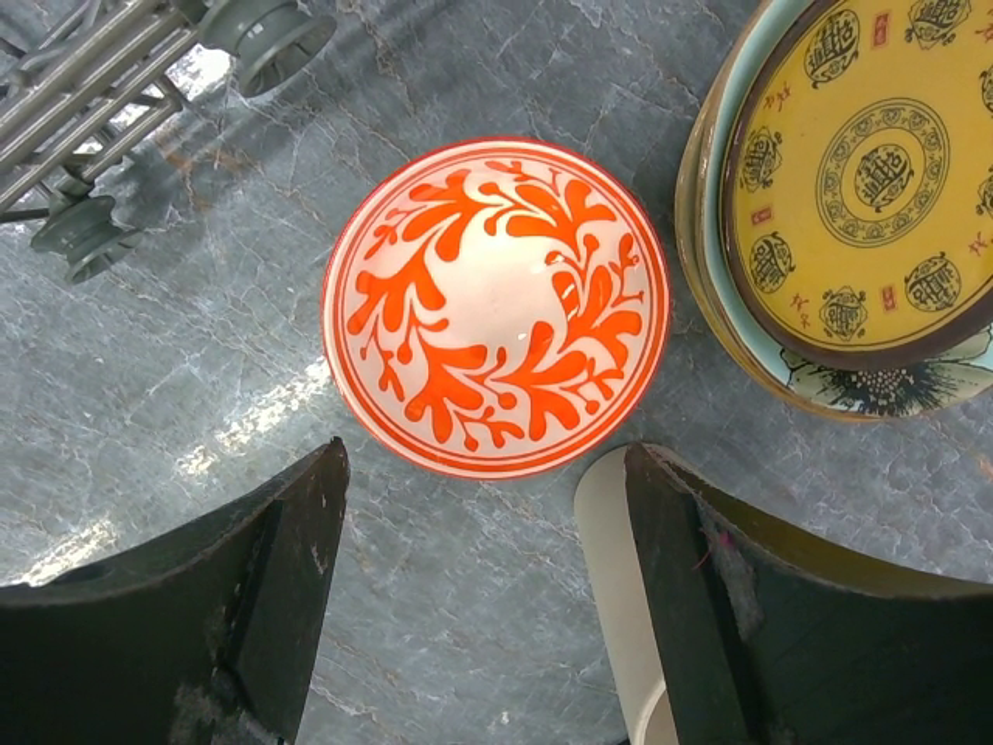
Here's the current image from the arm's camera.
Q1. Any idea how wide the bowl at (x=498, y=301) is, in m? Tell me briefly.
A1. The bowl at (x=498, y=301) measures 0.113 metres across.

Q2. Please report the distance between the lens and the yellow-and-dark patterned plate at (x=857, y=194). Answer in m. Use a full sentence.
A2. The yellow-and-dark patterned plate at (x=857, y=194) is at a depth of 0.233 metres.

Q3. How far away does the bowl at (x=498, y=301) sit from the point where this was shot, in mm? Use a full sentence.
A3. In this image, the depth of the bowl at (x=498, y=301) is roughly 241 millimetres.

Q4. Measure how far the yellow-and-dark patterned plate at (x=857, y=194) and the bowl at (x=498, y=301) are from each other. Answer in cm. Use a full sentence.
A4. The distance of the yellow-and-dark patterned plate at (x=857, y=194) from the bowl at (x=498, y=301) is about 14.5 centimetres.

